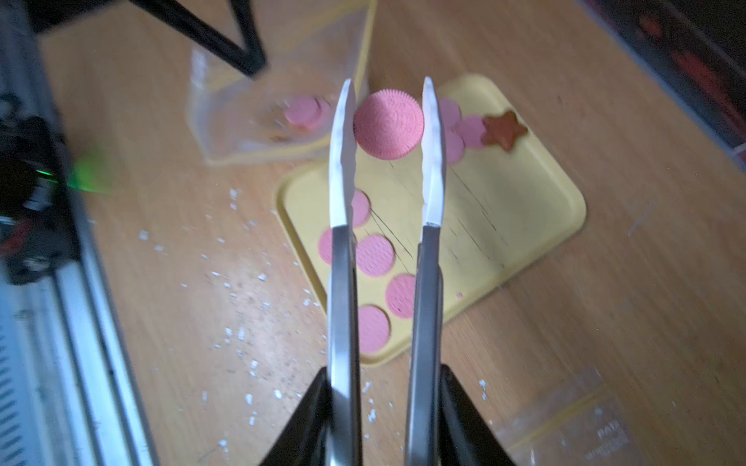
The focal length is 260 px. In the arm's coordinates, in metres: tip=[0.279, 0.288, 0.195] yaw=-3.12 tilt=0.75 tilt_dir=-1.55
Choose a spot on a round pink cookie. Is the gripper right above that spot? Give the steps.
Round pink cookie: pixel (374, 254)
Going straight down, the gripper lands at: (378, 337)
Offset right in the image: about -0.005 m
Offset up in the image: about 0.080 m
Image right, in the arm's axes = (cos(yaw), sin(yaw)) = (cos(-3.12), sin(-3.12)) = (-1.000, -0.022)
Image up, in the arm's axes = (-sin(yaw), cos(yaw)) = (0.022, -1.000)
Move = offset right * image right + offset up * image up = -0.005 * (-1.000, -0.022) + 0.080 * (0.022, -1.000) = (0.007, -0.080) m
Target = tip + move = (0.279, 0.288) + (0.007, -0.080) = (0.286, 0.208) m
Distance to move = sqrt(0.007^2 + (-0.080)^2) = 0.080 m
Lined up (within 0.02 m)? 0.080 >= 0.02, so no
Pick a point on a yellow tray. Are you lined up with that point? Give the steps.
Yellow tray: pixel (514, 201)
Going straight down, the gripper lands at: (378, 337)
Offset right in the image: about 0.155 m
Offset up in the image: about 0.139 m
Image right, in the arm's axes = (cos(yaw), sin(yaw)) = (cos(-3.12), sin(-3.12)) = (-1.000, -0.022)
Image up, in the arm's axes = (-sin(yaw), cos(yaw)) = (0.022, -1.000)
Move = offset right * image right + offset up * image up = 0.155 * (-1.000, -0.022) + 0.139 * (0.022, -1.000) = (-0.152, -0.142) m
Target = tip + move = (0.279, 0.288) + (-0.152, -0.142) = (0.127, 0.146) m
Distance to move = sqrt((-0.152)^2 + (-0.142)^2) = 0.208 m
Lined up (within 0.02 m)? 0.208 >= 0.02, so no
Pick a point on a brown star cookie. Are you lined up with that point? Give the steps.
Brown star cookie: pixel (503, 130)
Going straight down, the gripper lands at: (378, 337)
Offset right in the image: about 0.147 m
Offset up in the image: about 0.217 m
Image right, in the arm's axes = (cos(yaw), sin(yaw)) = (cos(-3.12), sin(-3.12)) = (-1.000, -0.022)
Image up, in the arm's axes = (-sin(yaw), cos(yaw)) = (0.022, -1.000)
Move = offset right * image right + offset up * image up = 0.147 * (-1.000, -0.022) + 0.217 * (0.022, -1.000) = (-0.142, -0.220) m
Target = tip + move = (0.279, 0.288) + (-0.142, -0.220) = (0.137, 0.068) m
Distance to move = sqrt((-0.142)^2 + (-0.220)^2) = 0.262 m
Lined up (within 0.02 m)? 0.262 >= 0.02, so no
